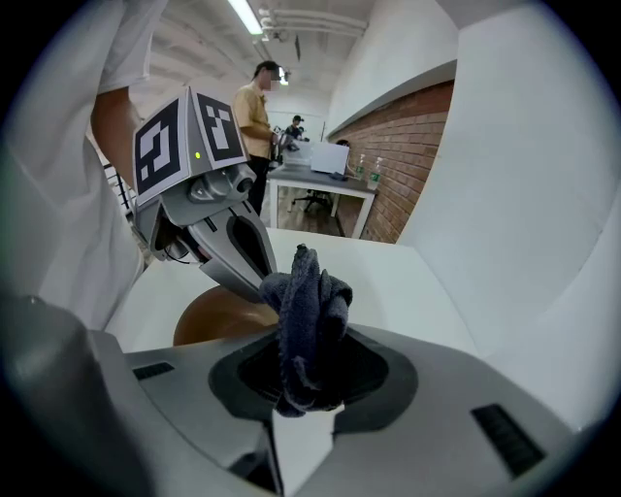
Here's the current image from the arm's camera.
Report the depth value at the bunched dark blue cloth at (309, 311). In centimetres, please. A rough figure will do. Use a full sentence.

The z-distance from the camera to the bunched dark blue cloth at (309, 311) is 8 centimetres.

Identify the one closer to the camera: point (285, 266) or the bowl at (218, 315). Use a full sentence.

Checking point (285, 266) against the bowl at (218, 315), the one with less depth is the bowl at (218, 315).

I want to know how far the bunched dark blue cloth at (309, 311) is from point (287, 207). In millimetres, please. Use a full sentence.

The distance from the bunched dark blue cloth at (309, 311) to point (287, 207) is 2480 millimetres.

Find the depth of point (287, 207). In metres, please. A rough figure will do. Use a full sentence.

The range from the camera to point (287, 207) is 2.40 metres.

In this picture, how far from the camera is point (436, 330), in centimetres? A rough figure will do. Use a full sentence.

In camera coordinates, point (436, 330) has a depth of 18 centimetres.

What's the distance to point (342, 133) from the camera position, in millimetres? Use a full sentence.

From where the picture was taken, point (342, 133) is about 2198 millimetres away.

